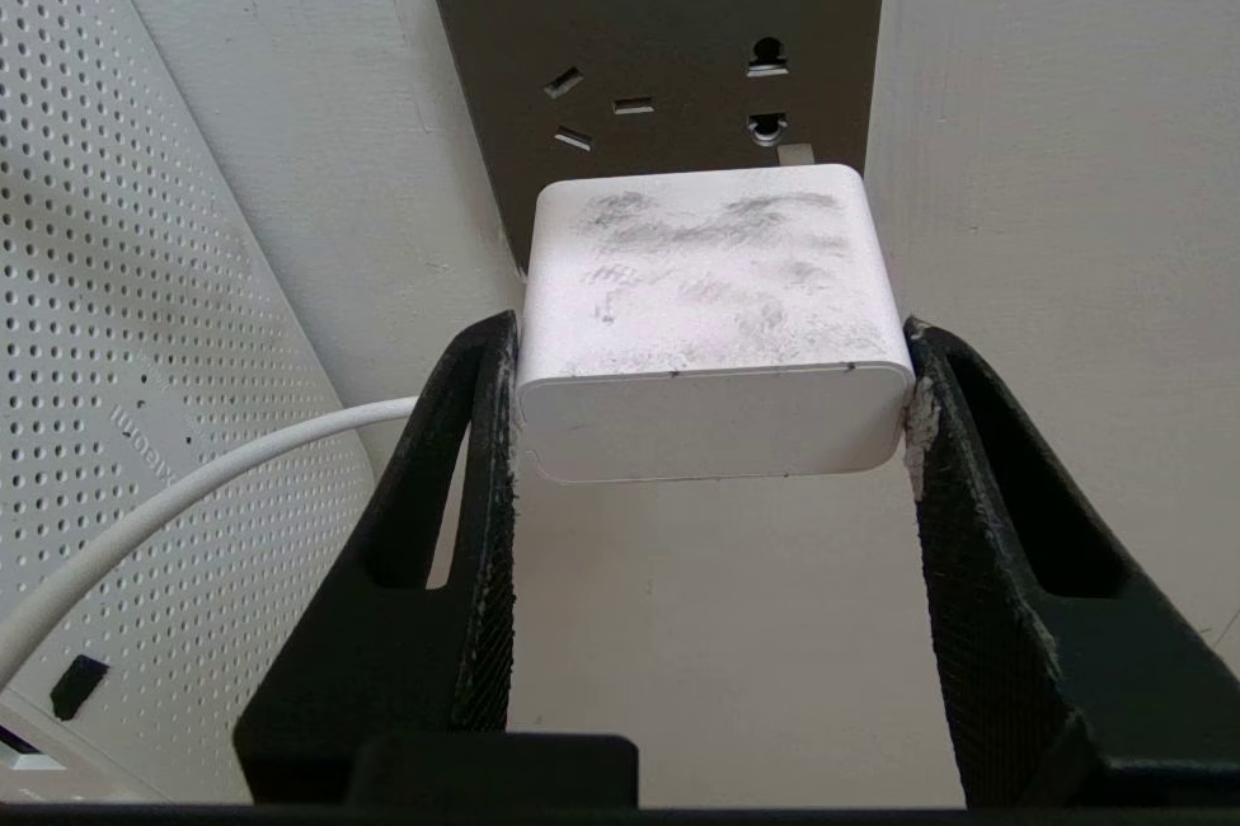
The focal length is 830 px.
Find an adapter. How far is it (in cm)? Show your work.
Location: (712, 319)
Edge pixels: (521, 335), (898, 315)
Apparent size = √((898 − 521)² + (335 − 315)²) = 378 px
True size ≈ 5.4 cm
Depth = focal length × true size / apparent size = 830 × 5.4 / 378 = 11.9 cm
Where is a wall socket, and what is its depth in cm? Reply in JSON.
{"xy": [663, 90], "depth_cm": 17.4}
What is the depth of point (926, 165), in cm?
19.5
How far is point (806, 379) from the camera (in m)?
0.116
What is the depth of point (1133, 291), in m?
0.223
